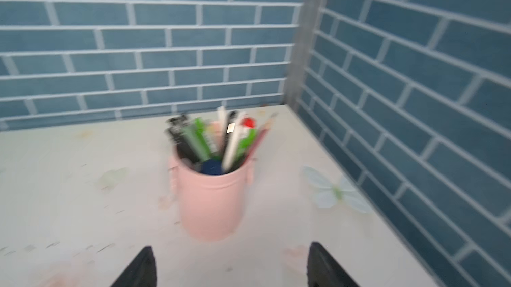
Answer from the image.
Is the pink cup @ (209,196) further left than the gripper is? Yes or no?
yes
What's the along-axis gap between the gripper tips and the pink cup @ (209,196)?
5.4 inches
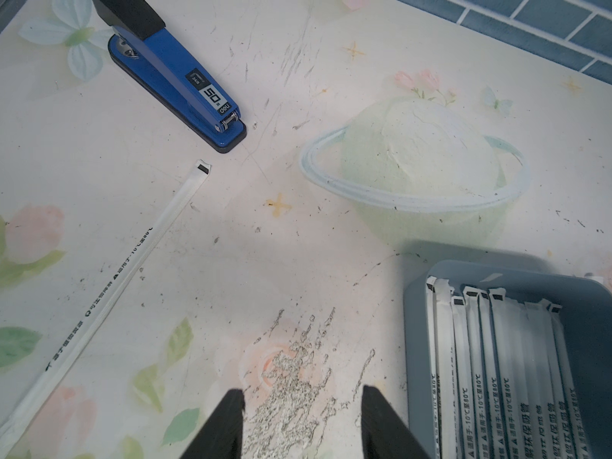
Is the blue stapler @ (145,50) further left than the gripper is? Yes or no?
yes
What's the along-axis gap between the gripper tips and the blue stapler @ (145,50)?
7.7 inches
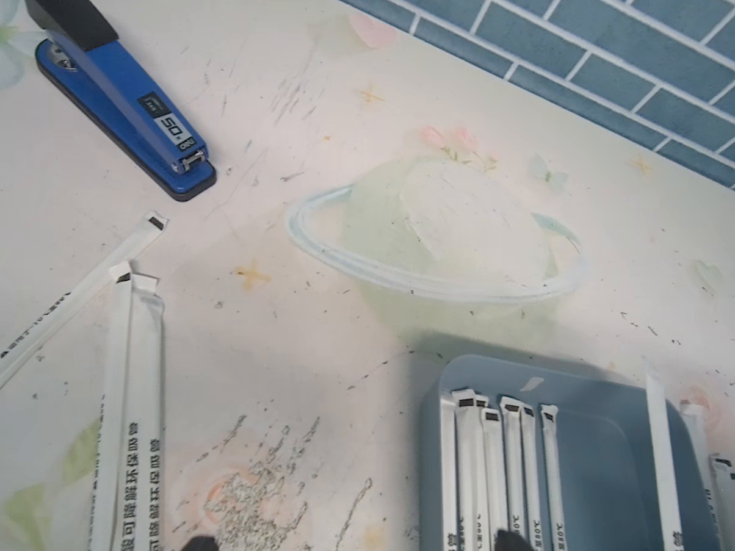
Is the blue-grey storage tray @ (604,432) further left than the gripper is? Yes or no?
no
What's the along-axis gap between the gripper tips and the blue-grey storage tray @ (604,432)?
6.7 inches
